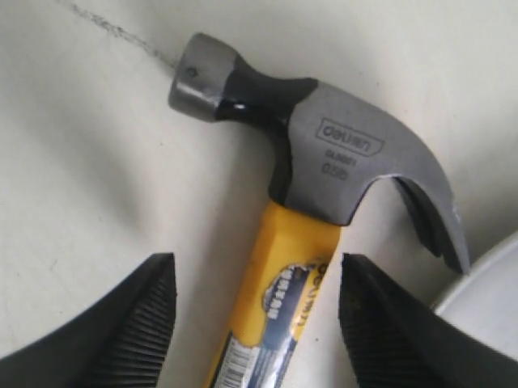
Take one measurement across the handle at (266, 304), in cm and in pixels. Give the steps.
Actual size ~ 2.3 cm
Edge pixels: (238, 294), (306, 319)
Size in the image = sqrt((306 - 238)**2 + (319 - 294)**2) = 72 px
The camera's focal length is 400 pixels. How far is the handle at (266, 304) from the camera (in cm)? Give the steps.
Depth = focal length * actual size / size in the image = 400 * 2.3 / 72 = 12.8 cm
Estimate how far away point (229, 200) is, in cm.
13.3
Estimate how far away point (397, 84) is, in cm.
13.3
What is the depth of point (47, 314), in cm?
13.2
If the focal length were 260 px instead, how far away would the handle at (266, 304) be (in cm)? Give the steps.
Depth = focal length * actual size / size in the image = 260 * 2.3 / 72 = 8.3 cm
